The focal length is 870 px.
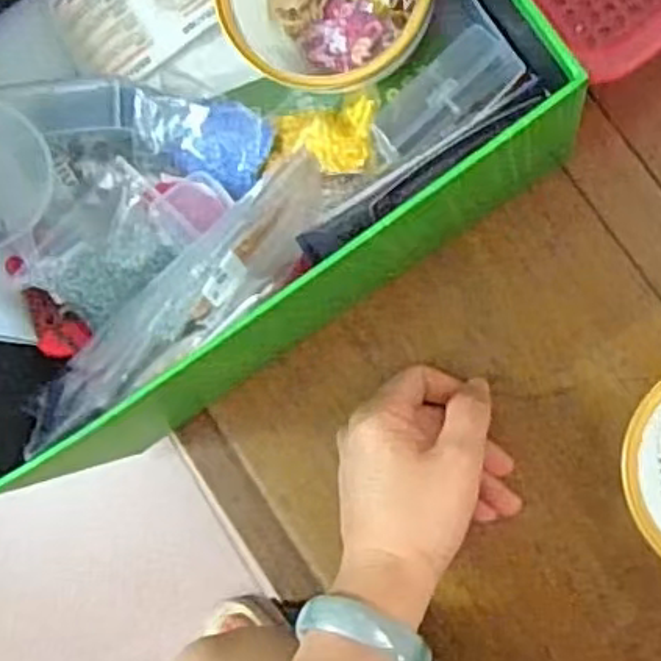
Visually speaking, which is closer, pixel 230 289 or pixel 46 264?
pixel 230 289

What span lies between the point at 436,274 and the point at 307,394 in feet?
0.300

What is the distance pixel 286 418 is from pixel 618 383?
0.169m

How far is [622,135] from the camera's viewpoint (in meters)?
0.413

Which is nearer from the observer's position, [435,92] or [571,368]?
[435,92]

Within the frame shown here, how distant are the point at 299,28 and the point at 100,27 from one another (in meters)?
0.109

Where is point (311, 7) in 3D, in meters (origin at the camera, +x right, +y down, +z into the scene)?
(-0.009, -0.157, 0.418)

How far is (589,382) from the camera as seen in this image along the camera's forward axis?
421mm

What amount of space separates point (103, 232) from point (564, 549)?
0.888 ft

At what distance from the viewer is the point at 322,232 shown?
14.20 inches

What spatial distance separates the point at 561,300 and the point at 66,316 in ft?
0.806

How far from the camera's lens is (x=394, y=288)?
0.448 meters

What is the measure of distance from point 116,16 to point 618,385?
1.037 feet

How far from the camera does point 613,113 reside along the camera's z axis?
0.413 meters

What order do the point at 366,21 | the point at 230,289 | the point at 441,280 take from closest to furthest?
1. the point at 230,289
2. the point at 366,21
3. the point at 441,280

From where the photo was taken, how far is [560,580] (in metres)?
0.424

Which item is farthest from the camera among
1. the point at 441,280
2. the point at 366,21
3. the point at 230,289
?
the point at 441,280

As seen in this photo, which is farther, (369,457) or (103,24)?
(103,24)

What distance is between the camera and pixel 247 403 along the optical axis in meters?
0.464

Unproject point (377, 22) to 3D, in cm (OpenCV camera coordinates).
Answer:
(2.2, -14.2, 39.4)

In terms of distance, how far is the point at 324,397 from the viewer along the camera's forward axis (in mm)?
455

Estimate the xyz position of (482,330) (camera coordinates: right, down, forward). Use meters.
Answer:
(0.076, 0.000, 0.434)

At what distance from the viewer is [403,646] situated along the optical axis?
358 mm
